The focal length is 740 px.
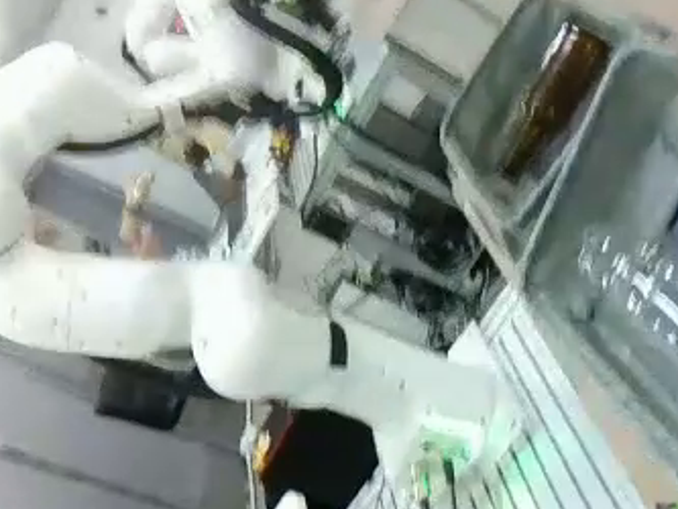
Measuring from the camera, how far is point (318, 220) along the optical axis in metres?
2.55

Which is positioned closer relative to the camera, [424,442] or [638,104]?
[638,104]

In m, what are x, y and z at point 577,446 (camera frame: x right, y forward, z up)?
(0.258, 0.751, -0.210)

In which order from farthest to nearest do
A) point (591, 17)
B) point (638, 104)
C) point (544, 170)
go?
point (544, 170) > point (591, 17) > point (638, 104)

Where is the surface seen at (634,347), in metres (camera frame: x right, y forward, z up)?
(0.228, 0.533, -0.071)

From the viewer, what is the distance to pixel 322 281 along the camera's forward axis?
281.5 centimetres

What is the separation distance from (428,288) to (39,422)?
99.91 inches

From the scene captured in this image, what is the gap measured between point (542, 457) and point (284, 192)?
1.73 m

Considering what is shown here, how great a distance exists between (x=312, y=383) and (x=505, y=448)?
251mm

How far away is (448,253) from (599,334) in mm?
1952

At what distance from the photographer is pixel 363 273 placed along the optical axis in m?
2.80

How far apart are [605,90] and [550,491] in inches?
18.06

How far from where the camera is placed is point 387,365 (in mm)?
899

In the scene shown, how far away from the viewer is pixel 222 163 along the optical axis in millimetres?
3083

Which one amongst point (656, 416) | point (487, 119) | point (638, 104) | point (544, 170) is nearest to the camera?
point (656, 416)

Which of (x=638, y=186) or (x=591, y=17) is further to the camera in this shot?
(x=591, y=17)

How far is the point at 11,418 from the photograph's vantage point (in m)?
3.82

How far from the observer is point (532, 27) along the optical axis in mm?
834

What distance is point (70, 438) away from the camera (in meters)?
3.99

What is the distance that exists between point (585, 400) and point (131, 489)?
390.3 centimetres

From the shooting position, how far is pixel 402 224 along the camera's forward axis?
2.64m

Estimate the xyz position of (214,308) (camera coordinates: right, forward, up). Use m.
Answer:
(-0.144, 0.834, -0.060)
